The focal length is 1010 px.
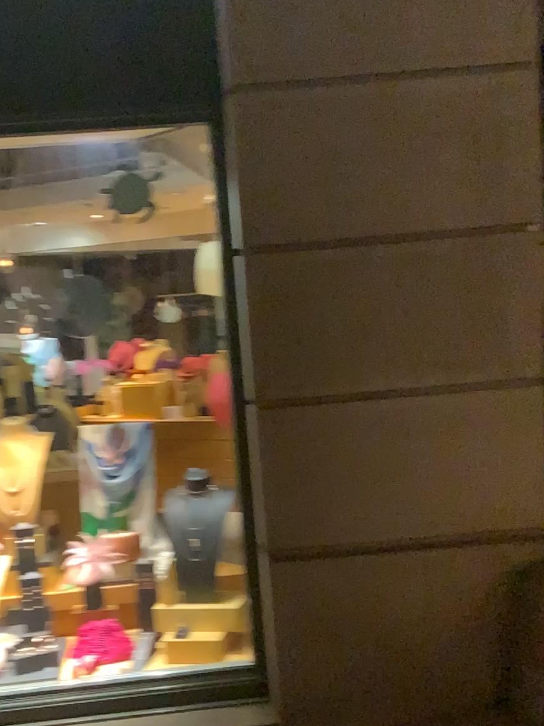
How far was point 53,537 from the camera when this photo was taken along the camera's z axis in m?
3.97

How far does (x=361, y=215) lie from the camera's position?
10.0 ft

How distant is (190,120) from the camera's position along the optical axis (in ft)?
10.4

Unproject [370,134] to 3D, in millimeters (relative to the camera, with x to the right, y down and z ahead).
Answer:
(294, -681, 3047)

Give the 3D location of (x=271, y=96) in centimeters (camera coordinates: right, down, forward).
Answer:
(0, -79, 302)

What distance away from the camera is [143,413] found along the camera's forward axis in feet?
12.0

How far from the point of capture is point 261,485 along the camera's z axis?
3125mm

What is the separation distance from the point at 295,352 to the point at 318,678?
103 cm

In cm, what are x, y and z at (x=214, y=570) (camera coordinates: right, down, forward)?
(-21, 77, 372)

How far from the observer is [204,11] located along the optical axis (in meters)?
3.11

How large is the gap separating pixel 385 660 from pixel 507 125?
1.69 meters

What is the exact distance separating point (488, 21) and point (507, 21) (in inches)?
2.2

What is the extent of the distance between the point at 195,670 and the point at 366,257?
4.77ft

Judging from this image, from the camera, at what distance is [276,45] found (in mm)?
3006

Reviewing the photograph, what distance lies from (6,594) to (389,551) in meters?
1.46

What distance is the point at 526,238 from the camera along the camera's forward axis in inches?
123

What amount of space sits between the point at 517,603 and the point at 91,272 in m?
1.71

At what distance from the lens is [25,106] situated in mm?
3086
